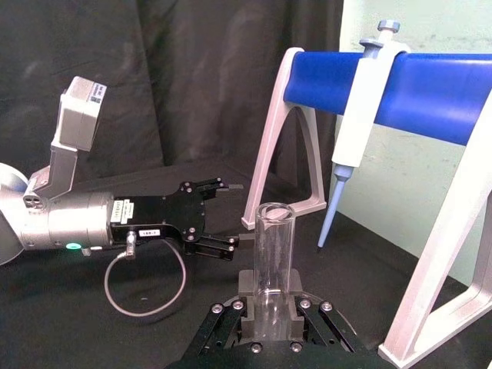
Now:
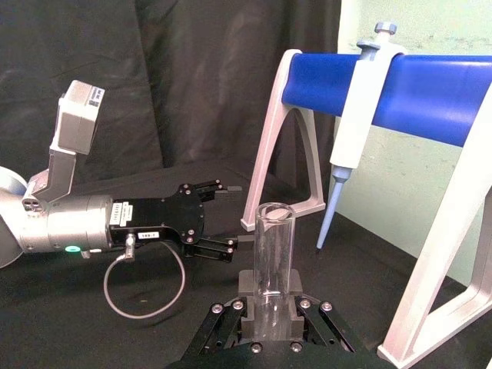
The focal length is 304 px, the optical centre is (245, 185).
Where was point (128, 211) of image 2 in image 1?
[129, 208]
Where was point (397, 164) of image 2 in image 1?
[399, 163]
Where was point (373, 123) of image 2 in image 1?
[375, 122]
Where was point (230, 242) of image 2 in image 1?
[231, 240]
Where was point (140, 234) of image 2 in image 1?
[141, 232]
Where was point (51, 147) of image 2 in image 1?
[53, 144]
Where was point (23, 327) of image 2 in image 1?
[23, 323]
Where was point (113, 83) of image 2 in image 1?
[114, 80]
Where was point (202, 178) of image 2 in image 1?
[203, 176]
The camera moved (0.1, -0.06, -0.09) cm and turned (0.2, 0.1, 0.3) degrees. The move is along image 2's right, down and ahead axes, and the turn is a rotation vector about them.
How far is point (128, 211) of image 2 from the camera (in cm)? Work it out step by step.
Same point in image 1: (129, 208)
Lens distortion: small
Corrected for the turn = (129, 208) rotated by (-0.2, -0.1, -0.3) degrees = (128, 210)
Disparity in y = 210 − 211 = -1 px, too small to triangulate
Depth by eye ≈ 32.0 cm
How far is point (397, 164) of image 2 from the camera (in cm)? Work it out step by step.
Same point in image 1: (399, 163)
Lens distortion: small
Corrected for the turn = (399, 163) rotated by (-0.2, -0.1, -0.3) degrees = (398, 163)
Disparity in x = 398 − 397 = 1 px, too small to triangulate
Depth by eye ≈ 76.7 cm
